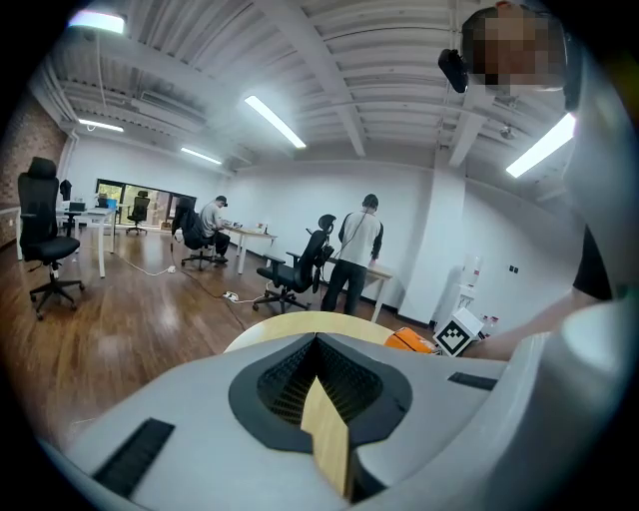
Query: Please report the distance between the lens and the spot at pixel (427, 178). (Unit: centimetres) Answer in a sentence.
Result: The camera sees the spot at pixel (427, 178) at a depth of 203.5 centimetres.
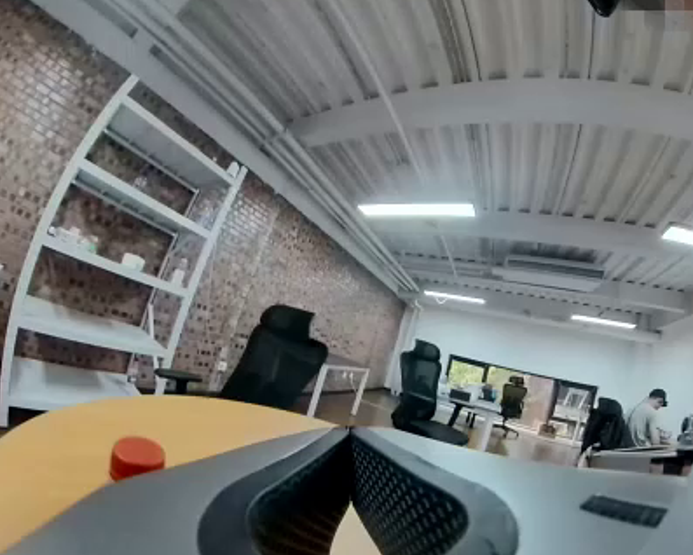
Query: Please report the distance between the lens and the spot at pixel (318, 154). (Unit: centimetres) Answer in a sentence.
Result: The camera sees the spot at pixel (318, 154) at a depth of 287.9 centimetres.
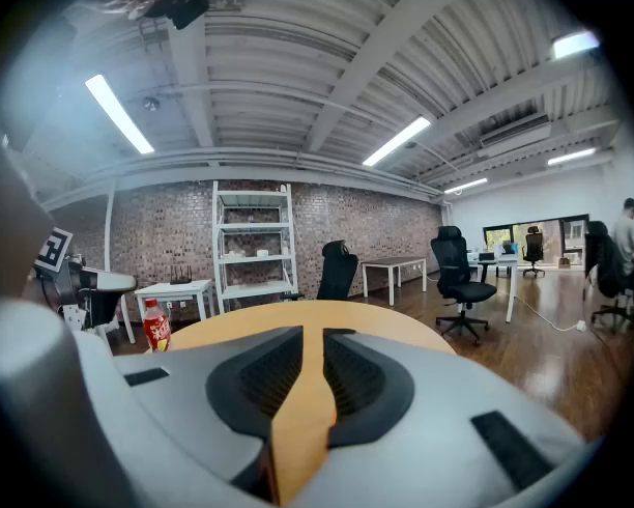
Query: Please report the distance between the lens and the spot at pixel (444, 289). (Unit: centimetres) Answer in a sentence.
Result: The camera sees the spot at pixel (444, 289) at a depth of 136.7 centimetres.
